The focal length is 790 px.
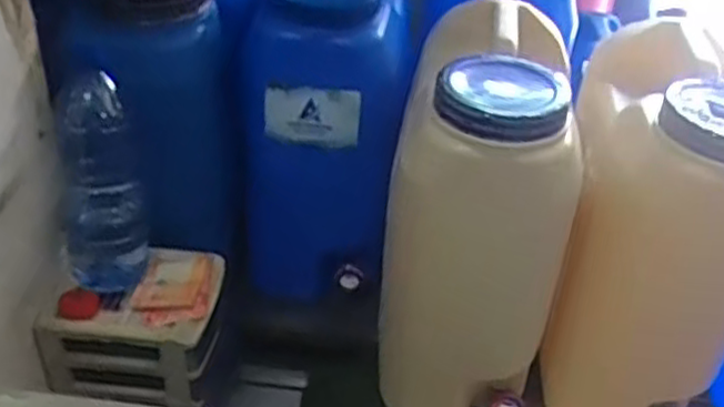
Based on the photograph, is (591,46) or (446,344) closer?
(446,344)

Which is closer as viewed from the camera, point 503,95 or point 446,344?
point 503,95

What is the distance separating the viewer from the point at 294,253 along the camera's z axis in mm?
968

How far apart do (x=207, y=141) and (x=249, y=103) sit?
2.54 inches

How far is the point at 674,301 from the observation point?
77.8 centimetres

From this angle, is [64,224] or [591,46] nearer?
[64,224]

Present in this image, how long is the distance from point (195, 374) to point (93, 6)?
38.2cm

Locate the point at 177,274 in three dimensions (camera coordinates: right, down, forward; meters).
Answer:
(-0.196, 0.076, 0.849)

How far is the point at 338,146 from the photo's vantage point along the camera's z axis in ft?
2.860

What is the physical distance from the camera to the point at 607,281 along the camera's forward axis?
2.544ft

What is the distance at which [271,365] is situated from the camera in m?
0.967

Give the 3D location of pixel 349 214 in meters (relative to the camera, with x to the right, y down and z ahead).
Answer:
(-0.015, 0.013, 0.930)

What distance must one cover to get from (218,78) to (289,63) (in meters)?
0.077

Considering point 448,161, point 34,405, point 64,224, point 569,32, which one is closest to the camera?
point 34,405

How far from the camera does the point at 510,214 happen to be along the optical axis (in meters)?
0.713

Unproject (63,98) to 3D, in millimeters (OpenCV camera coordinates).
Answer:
(-276, -98, 748)

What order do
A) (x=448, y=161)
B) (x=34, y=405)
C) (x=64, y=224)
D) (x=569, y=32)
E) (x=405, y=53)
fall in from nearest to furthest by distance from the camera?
(x=34, y=405), (x=448, y=161), (x=64, y=224), (x=405, y=53), (x=569, y=32)

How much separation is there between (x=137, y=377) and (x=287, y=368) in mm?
211

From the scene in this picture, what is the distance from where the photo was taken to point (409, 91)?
2.732 ft

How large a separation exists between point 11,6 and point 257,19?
0.239 meters

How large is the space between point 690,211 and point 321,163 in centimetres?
39.4

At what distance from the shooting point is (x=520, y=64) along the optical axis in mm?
720

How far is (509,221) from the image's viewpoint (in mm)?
718
